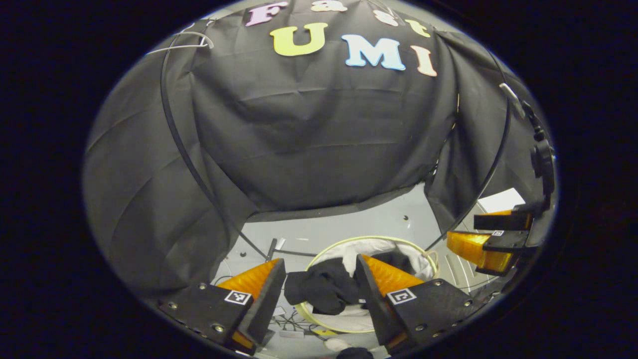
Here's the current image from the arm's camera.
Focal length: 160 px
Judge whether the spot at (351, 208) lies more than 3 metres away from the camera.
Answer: nope
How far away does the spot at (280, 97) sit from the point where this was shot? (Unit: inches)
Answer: Estimated at 26.7 inches.
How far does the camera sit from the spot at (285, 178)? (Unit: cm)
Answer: 106.8 centimetres.
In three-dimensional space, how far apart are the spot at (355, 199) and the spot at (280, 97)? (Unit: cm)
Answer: That's roughly 102.7 centimetres.
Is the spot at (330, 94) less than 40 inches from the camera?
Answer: yep
